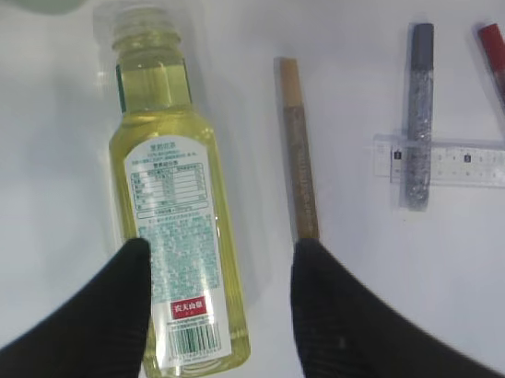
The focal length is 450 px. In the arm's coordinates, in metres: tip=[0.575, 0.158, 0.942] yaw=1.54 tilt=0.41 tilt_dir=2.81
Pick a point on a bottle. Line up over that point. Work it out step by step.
Bottle: pixel (170, 211)
Spot straight below the gripper: (191, 216)
Offset right in the image ≈ -0.010 m
Offset up in the image ≈ 0.003 m
Image right, in the arm's axes = (cos(yaw), sin(yaw)) = (cos(1.54), sin(1.54)) = (0.031, 1.000)
Image up, in the arm's axes = (-sin(yaw), cos(yaw)) = (-1.000, 0.031)
Move = offset right × image right + offset up × image up = -0.010 × (0.031, 1.000) + 0.003 × (-1.000, 0.031) = (-0.003, -0.010) m
New position = tip + move = (0.575, 0.158) + (-0.003, -0.010) = (0.572, 0.148) m
Distance to move = √((-0.003)² + (-0.010)²) = 0.010 m
Lined up before the move (within 0.02 m)? 0.010 < 0.02, so yes
